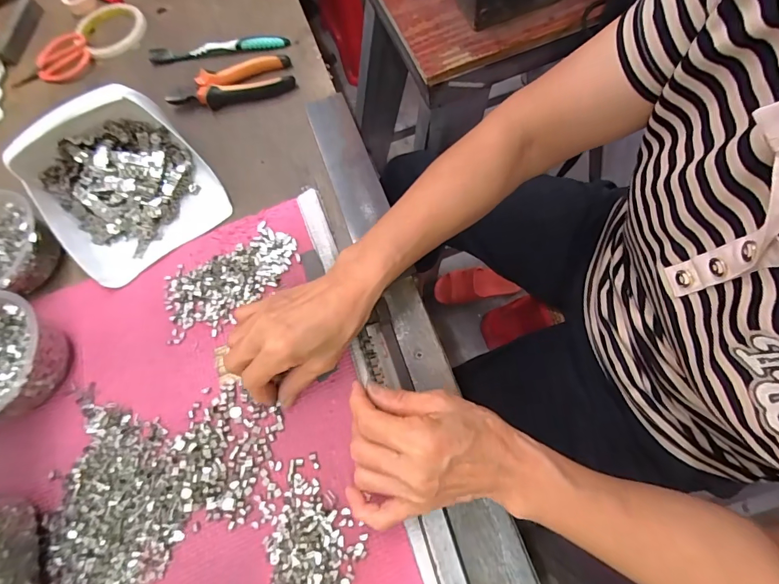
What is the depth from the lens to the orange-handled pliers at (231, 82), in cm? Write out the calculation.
Edge pixels: (168, 104), (293, 76)
True span across the view ≈ 15.9 cm
Span in the image = √((293 − 168)² + (104 − 76)²) = 128 px
Focal length ≈ 410 px
Depth = focal length × true span / span in the image = 410 × 15.9 / 128 = 50.9 cm
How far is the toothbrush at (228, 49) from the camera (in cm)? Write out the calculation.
Edge pixels: (149, 58), (289, 40)
True span across the view ≈ 18.7 cm
Span in the image = √((289 − 149)² + (58 − 40)²) = 141 px
Depth = focal length × true span / span in the image = 410 × 18.7 / 141 = 54.4 cm
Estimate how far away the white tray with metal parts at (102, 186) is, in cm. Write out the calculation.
Edge pixels: (63, 104), (169, 254)
True span across the view ≈ 18.9 cm
Span in the image = √((169 − 63)² + (254 − 104)²) = 184 px
Depth = focal length × true span / span in the image = 410 × 18.9 / 184 = 42.1 cm
